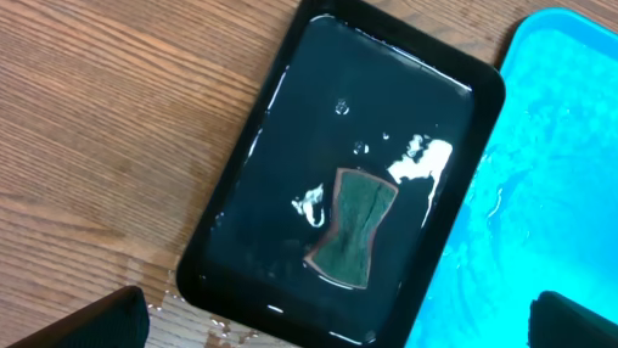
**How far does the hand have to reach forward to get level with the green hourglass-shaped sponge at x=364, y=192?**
About 21.2 cm, forward only.

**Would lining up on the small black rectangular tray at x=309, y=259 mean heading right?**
no

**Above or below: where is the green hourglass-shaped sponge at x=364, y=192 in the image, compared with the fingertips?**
The green hourglass-shaped sponge at x=364, y=192 appears above the fingertips in the image.

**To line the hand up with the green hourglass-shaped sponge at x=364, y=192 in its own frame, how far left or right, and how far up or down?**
It's 2.0 cm right and 8.8 cm down in the gripper's frame.

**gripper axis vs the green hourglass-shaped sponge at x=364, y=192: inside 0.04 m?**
no

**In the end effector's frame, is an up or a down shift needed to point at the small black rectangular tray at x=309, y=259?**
In the gripper's frame, pointing straight at the small black rectangular tray at x=309, y=259 requires the gripper to move down.

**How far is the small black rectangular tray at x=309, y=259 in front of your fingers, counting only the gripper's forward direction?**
18.9 cm forward.

